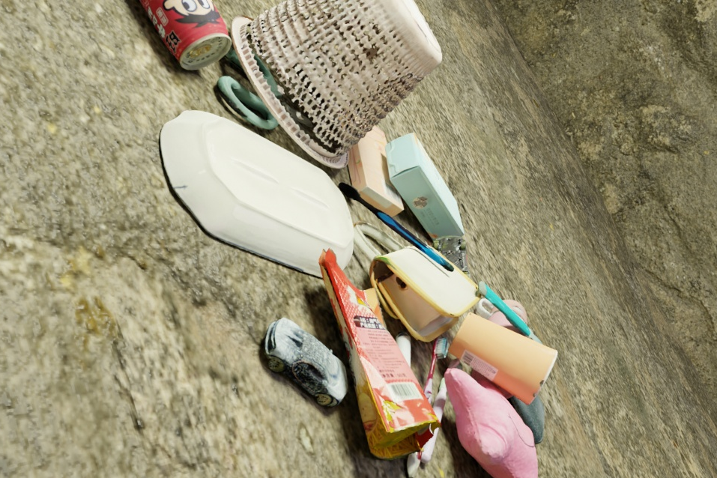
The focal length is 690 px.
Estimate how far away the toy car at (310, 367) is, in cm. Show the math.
Opposite edges: (265, 333), (346, 392)
Physical size across the view ≈ 9.3 cm
Size in the image = √((346 - 265)² + (392 - 333)²) = 100 px
Depth = focal length × physical size / size in the image = 690 × 9.3 / 100 = 64.2 cm
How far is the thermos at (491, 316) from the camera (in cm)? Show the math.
Opposite edges: (510, 299), (507, 397)
Physical size across the view ≈ 14.4 cm
Size in the image = √((510 - 507)² + (397 - 299)²) = 98 px
Depth = focal length × physical size / size in the image = 690 × 14.4 / 98 = 101.4 cm
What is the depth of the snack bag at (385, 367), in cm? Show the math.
Opposite edges: (330, 249), (388, 459)
Physical size across the view ≈ 22.6 cm
Size in the image = √((388 - 330)² + (459 - 249)²) = 218 px
Depth = focal length × physical size / size in the image = 690 × 22.6 / 218 = 71.5 cm
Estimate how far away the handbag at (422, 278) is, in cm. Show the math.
Opposite edges: (354, 224), (458, 322)
Physical size across the view ≈ 18.3 cm
Size in the image = √((458 - 354)² + (322 - 224)²) = 143 px
Depth = focal length × physical size / size in the image = 690 × 18.3 / 143 = 88.3 cm
